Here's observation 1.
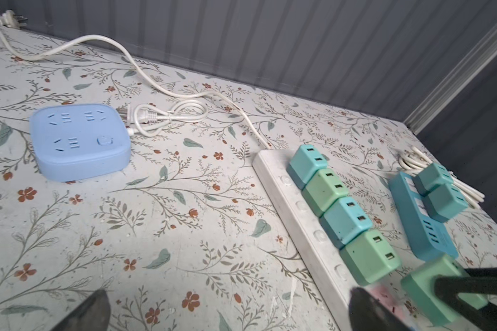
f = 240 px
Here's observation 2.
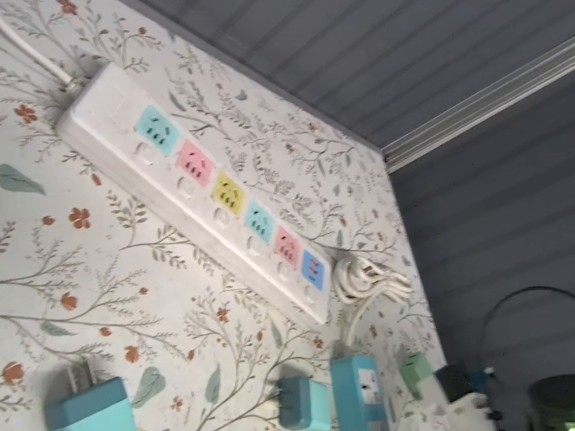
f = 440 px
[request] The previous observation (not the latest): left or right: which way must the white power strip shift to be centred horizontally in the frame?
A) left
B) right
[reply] A) left
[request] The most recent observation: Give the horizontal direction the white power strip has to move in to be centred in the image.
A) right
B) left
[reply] A) right
